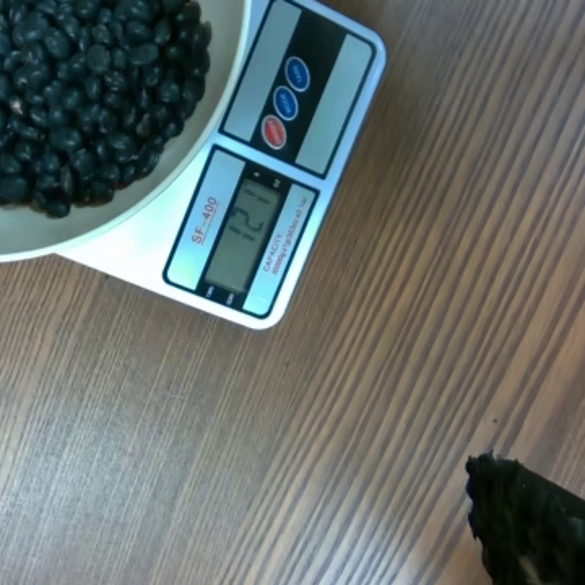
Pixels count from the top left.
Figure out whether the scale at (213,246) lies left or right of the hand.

left

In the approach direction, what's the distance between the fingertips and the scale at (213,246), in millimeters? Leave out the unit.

165

